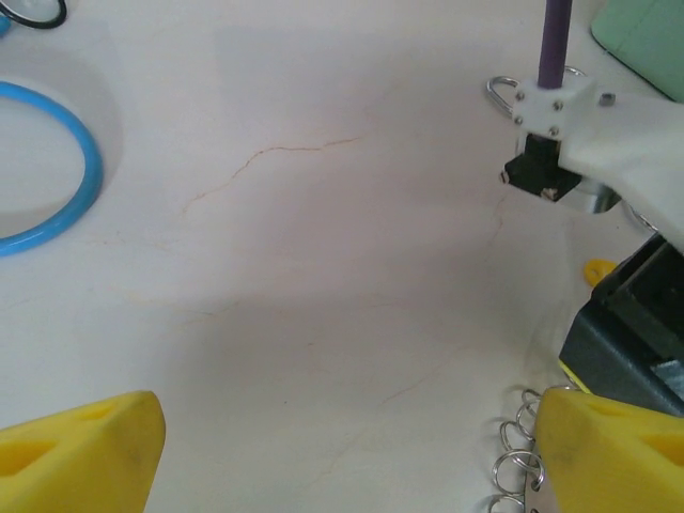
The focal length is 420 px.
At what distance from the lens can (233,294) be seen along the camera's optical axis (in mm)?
215

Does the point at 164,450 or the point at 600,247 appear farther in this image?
the point at 600,247

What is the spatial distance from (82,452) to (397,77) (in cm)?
32.0

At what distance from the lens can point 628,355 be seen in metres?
0.145

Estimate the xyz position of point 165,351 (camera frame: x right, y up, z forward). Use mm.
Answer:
(-83, -45, 196)

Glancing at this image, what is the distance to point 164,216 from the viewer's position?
23.2 cm

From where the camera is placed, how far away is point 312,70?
31.6 centimetres

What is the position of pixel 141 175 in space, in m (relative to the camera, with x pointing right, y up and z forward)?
(-0.117, 0.047, 0.244)

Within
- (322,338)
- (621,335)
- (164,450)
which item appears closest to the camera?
(621,335)

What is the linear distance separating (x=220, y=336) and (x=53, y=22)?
26.7cm

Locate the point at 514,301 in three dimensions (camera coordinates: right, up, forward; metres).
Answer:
(0.097, -0.026, 0.237)

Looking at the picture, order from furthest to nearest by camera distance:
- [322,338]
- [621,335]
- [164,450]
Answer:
[322,338]
[164,450]
[621,335]

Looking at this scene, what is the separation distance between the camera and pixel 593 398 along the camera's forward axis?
0.272 ft

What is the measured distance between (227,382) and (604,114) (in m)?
0.188

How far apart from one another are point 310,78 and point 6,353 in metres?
0.249

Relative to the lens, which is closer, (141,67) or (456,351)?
(456,351)

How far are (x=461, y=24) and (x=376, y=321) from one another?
30.7 cm

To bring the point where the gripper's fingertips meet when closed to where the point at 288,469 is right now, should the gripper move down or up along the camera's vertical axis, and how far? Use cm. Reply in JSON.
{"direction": "down", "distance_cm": 5.6}

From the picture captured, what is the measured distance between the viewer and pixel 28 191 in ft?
0.745

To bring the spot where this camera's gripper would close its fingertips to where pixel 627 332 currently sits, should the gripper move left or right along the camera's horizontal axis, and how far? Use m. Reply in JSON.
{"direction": "right", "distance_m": 0.099}

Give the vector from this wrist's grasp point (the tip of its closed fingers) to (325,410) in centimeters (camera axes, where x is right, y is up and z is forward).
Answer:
(-0.9, -3.6, 9.9)

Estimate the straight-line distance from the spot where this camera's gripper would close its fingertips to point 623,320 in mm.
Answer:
101

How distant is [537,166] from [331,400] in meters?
0.133

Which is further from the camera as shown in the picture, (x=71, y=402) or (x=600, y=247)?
(x=600, y=247)

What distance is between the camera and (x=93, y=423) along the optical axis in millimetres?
76

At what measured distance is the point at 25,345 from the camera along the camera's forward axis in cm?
18.8

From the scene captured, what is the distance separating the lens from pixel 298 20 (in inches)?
13.62
